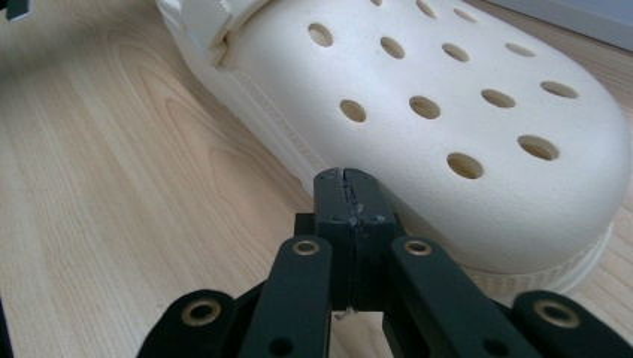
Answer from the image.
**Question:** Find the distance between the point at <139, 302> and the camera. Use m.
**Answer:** approximately 0.149 m

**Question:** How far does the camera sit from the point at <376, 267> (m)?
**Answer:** approximately 0.079 m

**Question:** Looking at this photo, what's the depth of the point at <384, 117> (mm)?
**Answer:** approximately 101 mm

